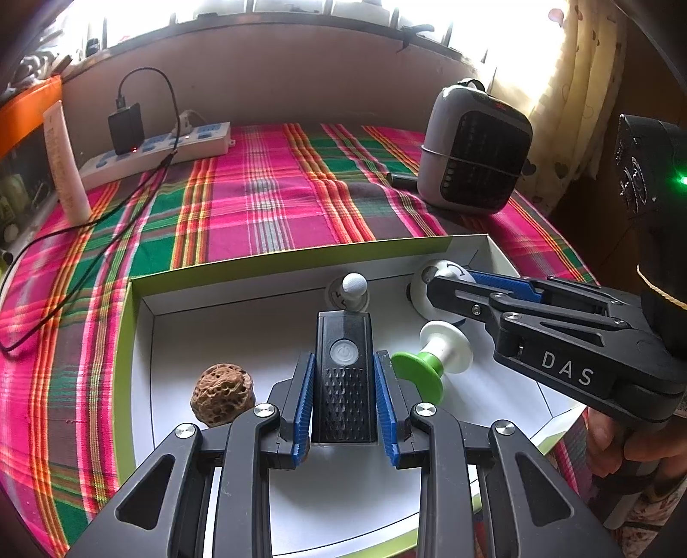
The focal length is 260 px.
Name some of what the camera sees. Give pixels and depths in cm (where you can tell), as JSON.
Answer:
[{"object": "grey heater", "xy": [472, 159], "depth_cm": 20.4}, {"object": "white tube", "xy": [67, 172]}, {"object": "disc", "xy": [353, 289], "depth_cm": 13.2}, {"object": "black flashlight", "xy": [346, 378], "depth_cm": 10.5}, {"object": "green-and-white spool", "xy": [434, 361], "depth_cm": 11.7}, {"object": "brown walnut", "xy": [222, 393], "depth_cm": 9.3}]

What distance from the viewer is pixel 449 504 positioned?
0.040 m

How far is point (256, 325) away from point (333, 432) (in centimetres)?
7.6

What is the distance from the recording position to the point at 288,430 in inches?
2.81

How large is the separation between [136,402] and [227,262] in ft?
0.283

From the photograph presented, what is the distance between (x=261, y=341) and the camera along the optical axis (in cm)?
13.9

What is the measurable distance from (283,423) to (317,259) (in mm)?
93

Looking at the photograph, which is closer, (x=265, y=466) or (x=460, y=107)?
(x=265, y=466)

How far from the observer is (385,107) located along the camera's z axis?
1.447 feet

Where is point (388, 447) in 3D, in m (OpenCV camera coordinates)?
(0.014, 0.049, 0.072)

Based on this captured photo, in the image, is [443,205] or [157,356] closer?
[157,356]

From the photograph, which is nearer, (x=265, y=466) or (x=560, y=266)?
(x=265, y=466)

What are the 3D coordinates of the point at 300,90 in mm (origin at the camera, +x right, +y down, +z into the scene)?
(-77, -361, 370)

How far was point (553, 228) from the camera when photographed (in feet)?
1.015

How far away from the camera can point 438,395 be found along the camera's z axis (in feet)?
0.362

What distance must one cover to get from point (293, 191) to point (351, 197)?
0.054 m

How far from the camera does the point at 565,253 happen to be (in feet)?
0.881

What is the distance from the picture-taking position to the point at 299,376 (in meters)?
0.096
